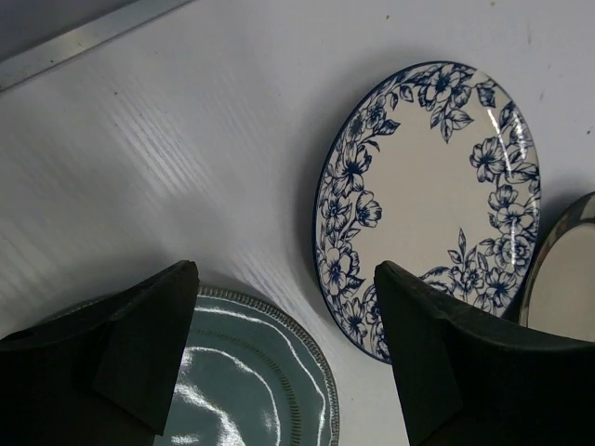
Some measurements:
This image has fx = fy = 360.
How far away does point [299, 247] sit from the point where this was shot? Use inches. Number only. 9.1
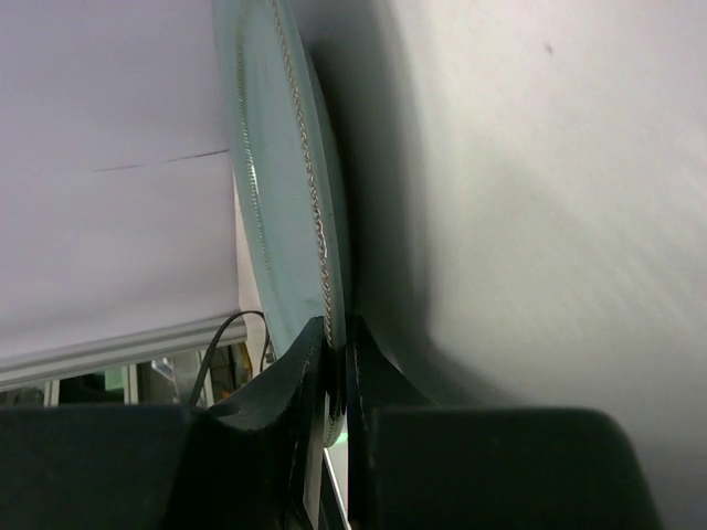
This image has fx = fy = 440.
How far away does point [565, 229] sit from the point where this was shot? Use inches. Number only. 2.5
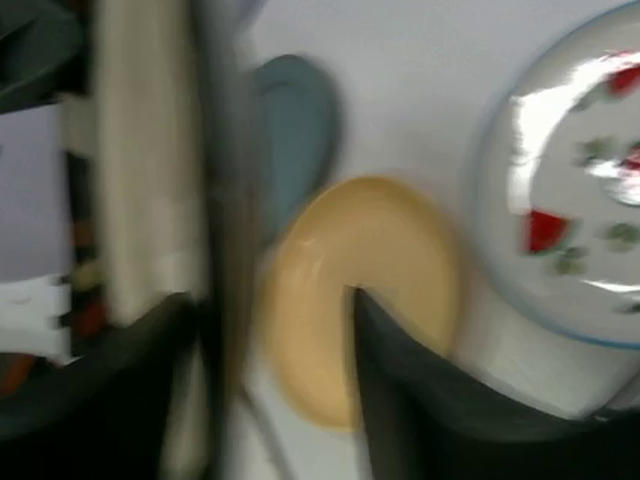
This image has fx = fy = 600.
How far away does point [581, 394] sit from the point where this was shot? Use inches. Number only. 13.5
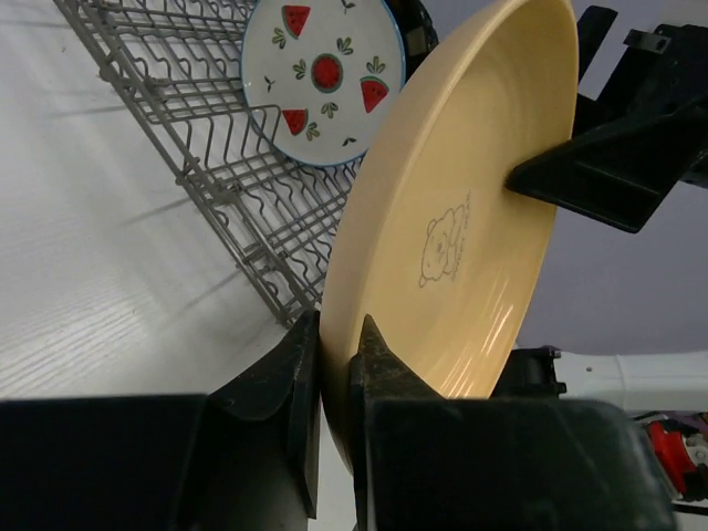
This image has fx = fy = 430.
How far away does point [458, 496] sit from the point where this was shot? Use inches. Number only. 1.2
